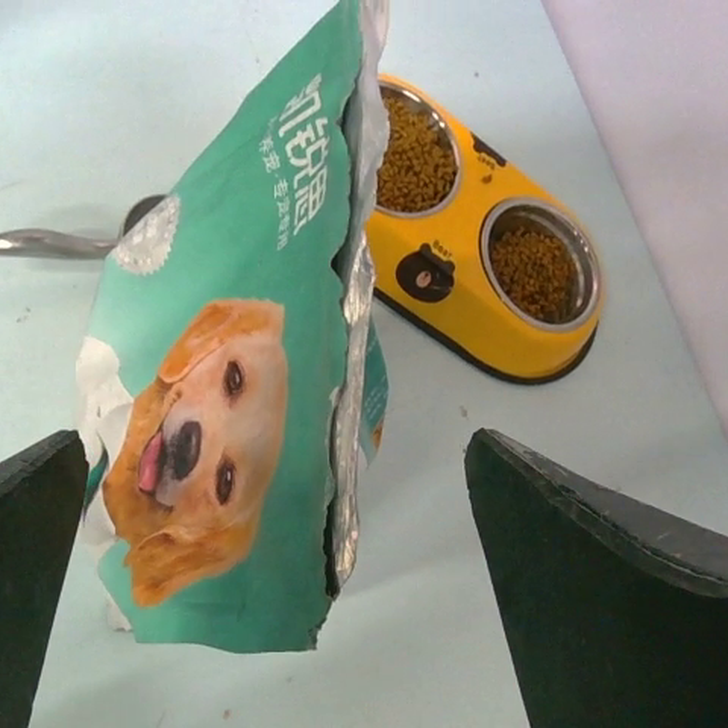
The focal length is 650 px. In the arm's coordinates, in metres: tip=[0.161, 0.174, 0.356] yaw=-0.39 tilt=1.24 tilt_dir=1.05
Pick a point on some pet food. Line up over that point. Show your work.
Pet food: at (234, 379)
Going straight down, the gripper lands at: (192, 490)
Error right in the picture ≈ 0.010 m
Error up in the picture ≈ 0.036 m
Picture right, in the arm's axes = (cos(yaw), sin(yaw)) = (cos(-0.39), sin(-0.39)) = (0.925, -0.380)
Picture up, in the arm's axes = (-sin(yaw), cos(yaw)) = (0.380, 0.925)
Move = error right × picture right + error up × picture up = 0.010 × (0.925, -0.380) + 0.036 × (0.380, 0.925) = (0.023, 0.029) m
New position = tip + move = (0.161, 0.174) + (0.023, 0.029) = (0.184, 0.203) m
Length of the move = √(0.023² + 0.029²) = 0.037 m
Lined up already (within 0.02 m)? 0.037 ≥ 0.02, so no
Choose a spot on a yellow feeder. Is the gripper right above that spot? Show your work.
Yellow feeder: at (431, 246)
Going straight down, the gripper lands at: (192, 490)
Error right in the picture ≈ 0.245 m
Error up in the picture ≈ 0.249 m
Picture right, in the arm's axes = (cos(yaw), sin(yaw)) = (cos(-0.39), sin(-0.39)) = (0.925, -0.380)
Picture up, in the arm's axes = (-sin(yaw), cos(yaw)) = (0.380, 0.925)
Move = error right × picture right + error up × picture up = 0.245 × (0.925, -0.380) + 0.249 × (0.380, 0.925) = (0.321, 0.137) m
New position = tip + move = (0.161, 0.174) + (0.321, 0.137) = (0.482, 0.311) m
Length of the move = √(0.321² + 0.137²) = 0.349 m
Lined up (within 0.02 m)? 0.349 ≥ 0.02, so no
